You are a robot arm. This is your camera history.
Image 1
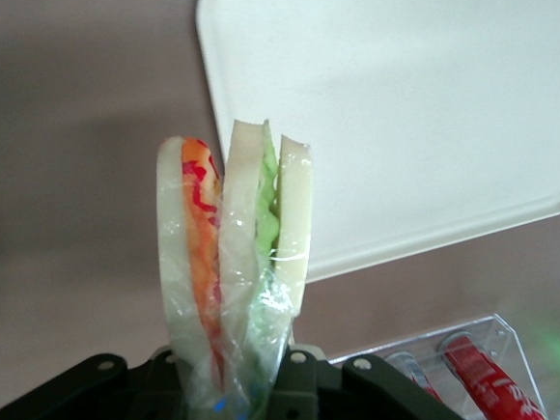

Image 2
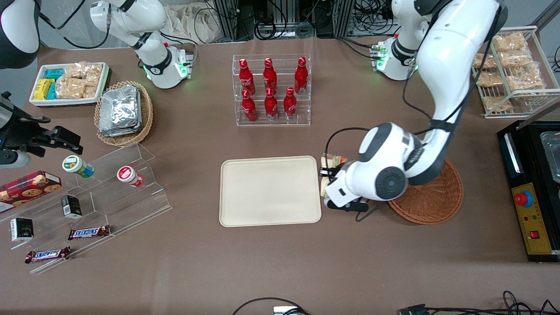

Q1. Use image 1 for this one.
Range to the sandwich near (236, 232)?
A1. Close to 11.7 centimetres.

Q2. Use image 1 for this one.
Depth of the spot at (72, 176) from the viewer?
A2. Approximately 27.0 centimetres.

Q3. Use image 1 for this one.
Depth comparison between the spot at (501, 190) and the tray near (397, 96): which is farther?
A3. The farther one is the spot at (501, 190).

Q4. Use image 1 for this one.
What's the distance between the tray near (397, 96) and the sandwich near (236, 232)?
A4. Estimated: 24.3 centimetres.

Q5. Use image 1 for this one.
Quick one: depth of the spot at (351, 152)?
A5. It's about 32.3 centimetres away.

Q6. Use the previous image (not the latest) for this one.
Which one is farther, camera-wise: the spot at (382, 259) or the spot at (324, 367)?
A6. The farther one is the spot at (382, 259).

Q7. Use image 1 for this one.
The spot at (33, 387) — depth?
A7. It's roughly 35.7 centimetres from the lens.

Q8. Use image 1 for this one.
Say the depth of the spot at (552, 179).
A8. The spot at (552, 179) sits about 40.9 centimetres away.

